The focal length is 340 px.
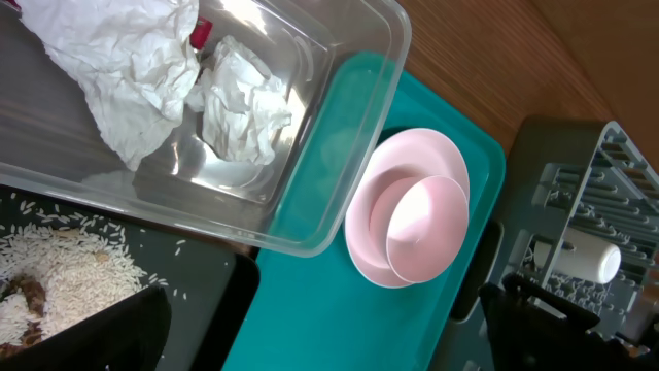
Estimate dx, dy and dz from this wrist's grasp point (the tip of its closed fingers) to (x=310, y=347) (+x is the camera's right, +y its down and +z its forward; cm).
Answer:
(-2.1, 14.7, 27.7)

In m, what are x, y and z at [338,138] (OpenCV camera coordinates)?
(0.007, -0.040, 0.283)

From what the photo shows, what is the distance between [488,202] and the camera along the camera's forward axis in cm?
47.0

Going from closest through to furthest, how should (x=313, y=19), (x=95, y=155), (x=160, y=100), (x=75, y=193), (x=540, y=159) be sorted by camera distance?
(x=75, y=193) < (x=160, y=100) < (x=95, y=155) < (x=313, y=19) < (x=540, y=159)

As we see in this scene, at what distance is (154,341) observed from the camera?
0.09 metres

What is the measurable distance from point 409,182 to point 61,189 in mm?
306

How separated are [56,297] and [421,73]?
399 millimetres

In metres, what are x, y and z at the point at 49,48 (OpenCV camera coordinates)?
(-0.166, -0.081, 0.196)

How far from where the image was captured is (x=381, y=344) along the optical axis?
42.7cm

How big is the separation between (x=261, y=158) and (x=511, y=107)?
388mm

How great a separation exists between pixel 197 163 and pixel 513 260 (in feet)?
1.34

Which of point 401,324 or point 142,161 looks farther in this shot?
point 401,324

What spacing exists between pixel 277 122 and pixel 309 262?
0.15 m

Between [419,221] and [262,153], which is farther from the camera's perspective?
[419,221]

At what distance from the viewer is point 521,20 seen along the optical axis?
0.46 metres

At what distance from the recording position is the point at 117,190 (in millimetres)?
249

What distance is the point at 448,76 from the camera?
1.340ft

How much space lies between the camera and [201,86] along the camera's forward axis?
0.769 feet

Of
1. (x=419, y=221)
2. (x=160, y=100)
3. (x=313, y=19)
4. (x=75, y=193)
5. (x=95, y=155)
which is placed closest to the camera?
(x=75, y=193)

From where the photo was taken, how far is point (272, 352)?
0.35 meters

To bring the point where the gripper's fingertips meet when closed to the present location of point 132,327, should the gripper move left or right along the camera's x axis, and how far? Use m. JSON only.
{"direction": "left", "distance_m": 0.045}

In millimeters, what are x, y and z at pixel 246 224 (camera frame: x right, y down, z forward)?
(-77, 36, 311)

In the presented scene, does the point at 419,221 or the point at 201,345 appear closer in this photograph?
the point at 201,345

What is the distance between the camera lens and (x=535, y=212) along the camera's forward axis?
0.44m

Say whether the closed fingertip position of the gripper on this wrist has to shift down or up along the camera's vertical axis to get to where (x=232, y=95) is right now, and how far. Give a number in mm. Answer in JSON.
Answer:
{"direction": "up", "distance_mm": 99}

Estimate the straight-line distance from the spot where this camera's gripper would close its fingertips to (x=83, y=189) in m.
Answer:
0.15
